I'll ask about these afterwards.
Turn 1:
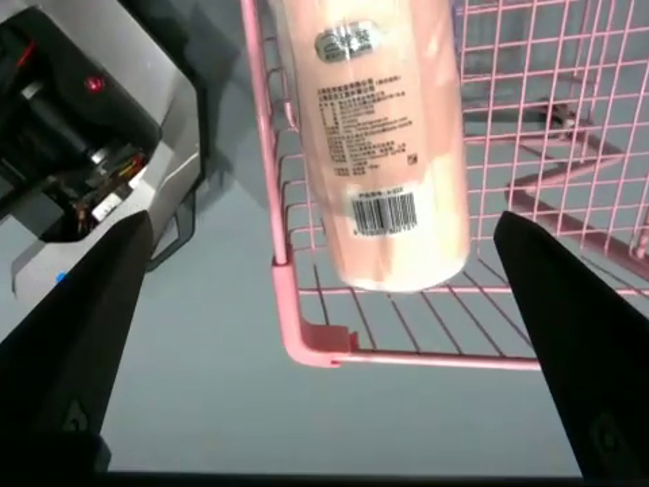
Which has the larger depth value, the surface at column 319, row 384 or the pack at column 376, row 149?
The surface at column 319, row 384.
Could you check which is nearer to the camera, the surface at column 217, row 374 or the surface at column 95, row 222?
The surface at column 95, row 222.
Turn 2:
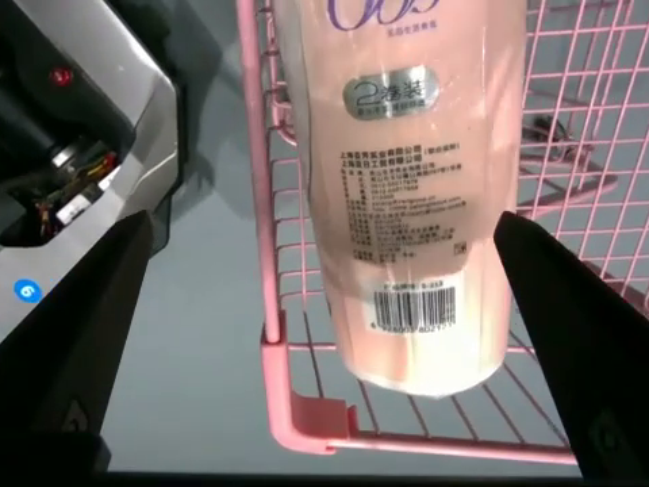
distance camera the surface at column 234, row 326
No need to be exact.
Around 101 centimetres.
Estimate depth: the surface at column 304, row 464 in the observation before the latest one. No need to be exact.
Around 131 centimetres.
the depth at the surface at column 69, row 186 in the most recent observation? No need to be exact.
Around 76 centimetres.
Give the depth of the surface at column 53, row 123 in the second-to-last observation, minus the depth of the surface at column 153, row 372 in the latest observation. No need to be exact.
-37 centimetres.
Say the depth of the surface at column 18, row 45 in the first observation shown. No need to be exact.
Around 64 centimetres.
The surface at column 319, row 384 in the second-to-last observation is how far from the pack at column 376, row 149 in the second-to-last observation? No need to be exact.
Around 104 centimetres.
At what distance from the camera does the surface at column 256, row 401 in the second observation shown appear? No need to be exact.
Around 112 centimetres.
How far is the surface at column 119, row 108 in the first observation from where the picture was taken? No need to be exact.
Around 68 centimetres.
